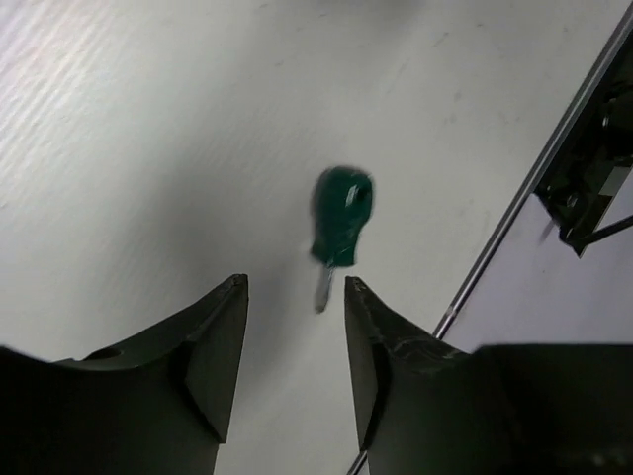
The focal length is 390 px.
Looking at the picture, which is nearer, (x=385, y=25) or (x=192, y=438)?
(x=192, y=438)

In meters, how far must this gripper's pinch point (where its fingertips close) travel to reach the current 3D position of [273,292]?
0.100

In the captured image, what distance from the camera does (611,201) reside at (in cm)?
38.9

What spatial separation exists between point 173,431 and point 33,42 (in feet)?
0.591

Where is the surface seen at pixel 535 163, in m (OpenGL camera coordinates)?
(0.194, 0.066, -0.329)

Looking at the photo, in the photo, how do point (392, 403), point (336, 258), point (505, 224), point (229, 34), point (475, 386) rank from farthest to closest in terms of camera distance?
point (505, 224) > point (336, 258) > point (229, 34) > point (392, 403) > point (475, 386)

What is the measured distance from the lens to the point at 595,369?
0.032m

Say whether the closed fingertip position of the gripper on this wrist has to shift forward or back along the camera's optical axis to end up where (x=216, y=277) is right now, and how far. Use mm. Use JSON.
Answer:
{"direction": "forward", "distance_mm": 78}

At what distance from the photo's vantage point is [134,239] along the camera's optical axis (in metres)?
0.203

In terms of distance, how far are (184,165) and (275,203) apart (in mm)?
56

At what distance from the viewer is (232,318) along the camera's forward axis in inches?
4.95

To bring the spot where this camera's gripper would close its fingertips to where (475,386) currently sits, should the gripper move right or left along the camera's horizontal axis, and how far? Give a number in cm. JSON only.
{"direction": "right", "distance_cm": 2.3}

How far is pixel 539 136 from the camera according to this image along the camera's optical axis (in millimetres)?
323

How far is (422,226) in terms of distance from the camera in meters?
0.289

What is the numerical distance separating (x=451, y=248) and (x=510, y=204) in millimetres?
71

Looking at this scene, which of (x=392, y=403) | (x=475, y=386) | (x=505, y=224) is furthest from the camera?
(x=505, y=224)

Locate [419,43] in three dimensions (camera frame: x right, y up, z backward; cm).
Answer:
(7.2, 12.9, -25.1)

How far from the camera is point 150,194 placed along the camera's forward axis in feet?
0.662

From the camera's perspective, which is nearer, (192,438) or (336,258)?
(192,438)

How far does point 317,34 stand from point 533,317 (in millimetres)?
327

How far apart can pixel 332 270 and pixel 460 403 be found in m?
0.214

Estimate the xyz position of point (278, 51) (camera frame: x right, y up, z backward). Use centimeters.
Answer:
(-1.7, 10.5, -21.3)

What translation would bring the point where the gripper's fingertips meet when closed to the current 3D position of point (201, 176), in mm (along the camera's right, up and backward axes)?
(-53, 52, -61)

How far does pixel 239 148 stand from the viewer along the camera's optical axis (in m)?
0.216

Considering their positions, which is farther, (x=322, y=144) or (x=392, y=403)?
(x=322, y=144)

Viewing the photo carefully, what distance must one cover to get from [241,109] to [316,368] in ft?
0.589

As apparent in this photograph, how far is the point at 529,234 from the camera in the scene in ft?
1.126
